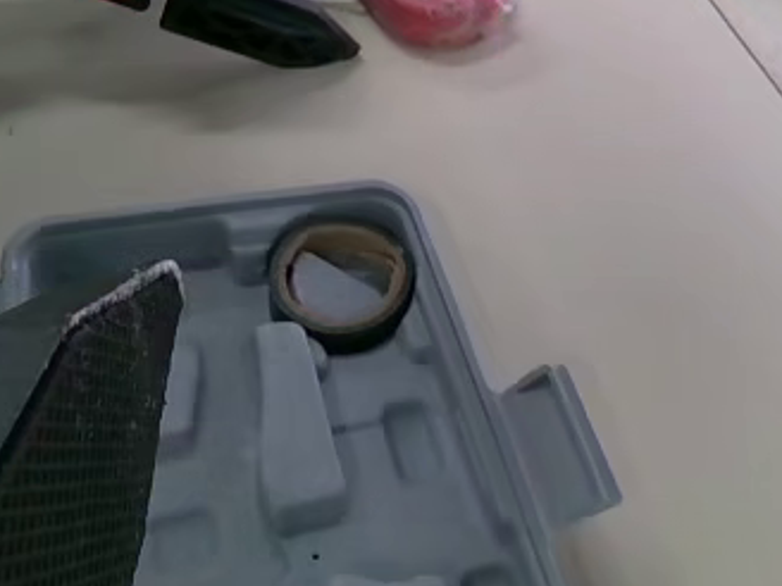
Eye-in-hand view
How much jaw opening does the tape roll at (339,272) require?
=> 42mm.
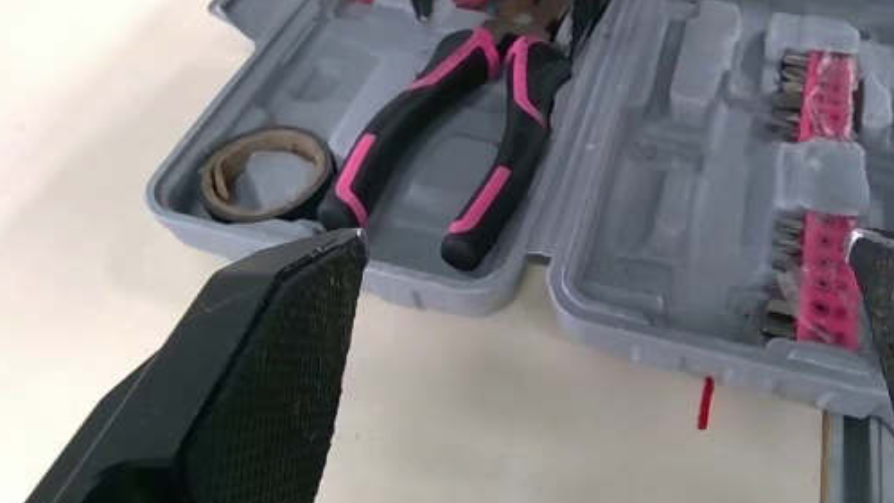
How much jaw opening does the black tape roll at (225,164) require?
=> 44mm.
